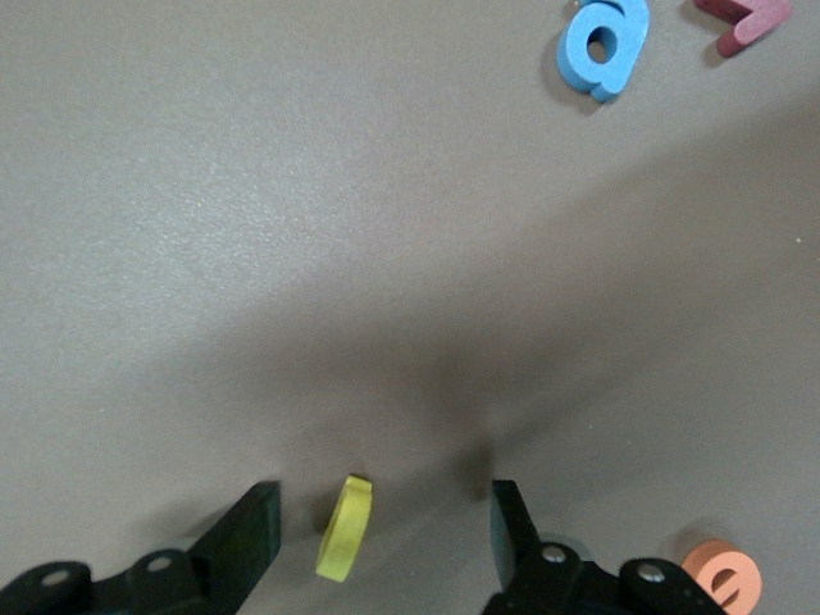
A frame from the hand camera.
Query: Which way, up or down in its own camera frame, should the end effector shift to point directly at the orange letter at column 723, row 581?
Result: It's down.
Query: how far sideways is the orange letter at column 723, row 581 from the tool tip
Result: Just about 11.7 centimeters to the right.
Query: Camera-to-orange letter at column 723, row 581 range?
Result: Looks like 17.0 centimeters.
